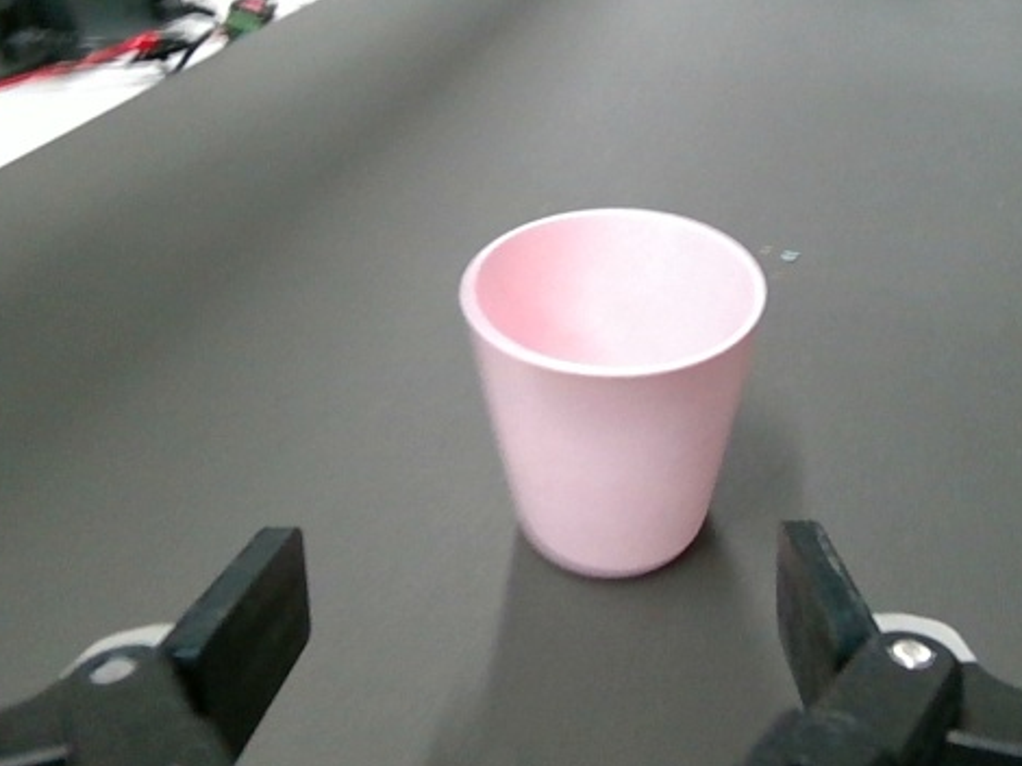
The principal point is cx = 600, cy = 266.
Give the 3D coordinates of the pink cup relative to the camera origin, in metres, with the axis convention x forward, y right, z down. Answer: [0.252, 0.003, 0.015]
